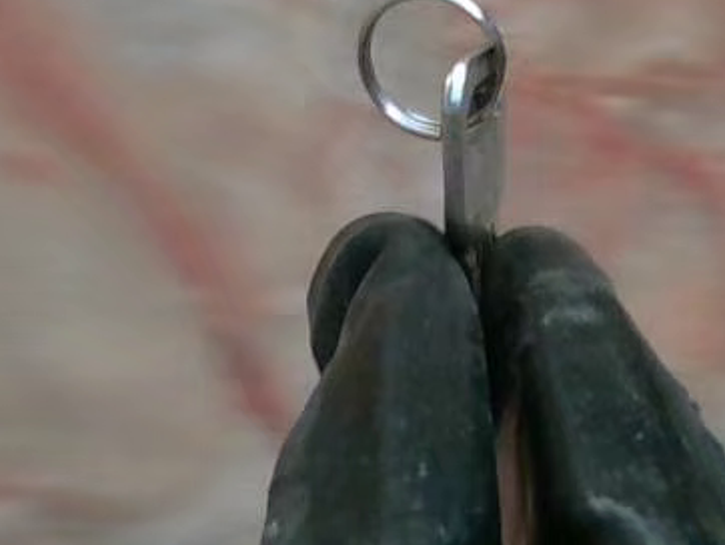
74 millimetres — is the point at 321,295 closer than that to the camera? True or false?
false

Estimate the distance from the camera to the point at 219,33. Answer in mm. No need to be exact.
It's roughly 294 millimetres from the lens.

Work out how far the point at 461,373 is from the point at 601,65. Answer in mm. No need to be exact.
roughly 372 millimetres

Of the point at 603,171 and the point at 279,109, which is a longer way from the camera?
That would be the point at 603,171.

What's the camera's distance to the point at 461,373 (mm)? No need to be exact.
Approximately 65 millimetres.

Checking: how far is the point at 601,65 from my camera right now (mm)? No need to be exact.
Looks like 401 millimetres.

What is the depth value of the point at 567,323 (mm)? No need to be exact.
Roughly 70 millimetres.

